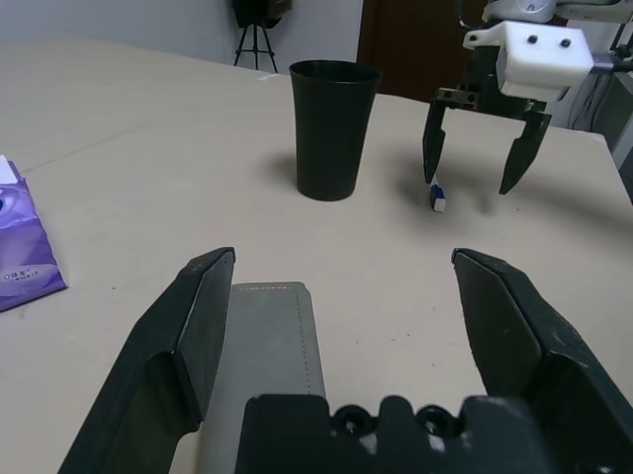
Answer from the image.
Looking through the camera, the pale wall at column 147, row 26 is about 154.4 centimetres away.
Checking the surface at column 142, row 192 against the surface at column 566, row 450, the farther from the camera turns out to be the surface at column 142, row 192.
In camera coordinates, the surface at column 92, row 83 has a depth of 64.8 centimetres.
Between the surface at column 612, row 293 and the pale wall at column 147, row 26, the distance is 178.1 centimetres.
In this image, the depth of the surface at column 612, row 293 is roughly 29.2 centimetres.
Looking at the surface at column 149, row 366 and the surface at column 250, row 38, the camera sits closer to the surface at column 149, row 366.
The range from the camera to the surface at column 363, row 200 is 38.5 centimetres.
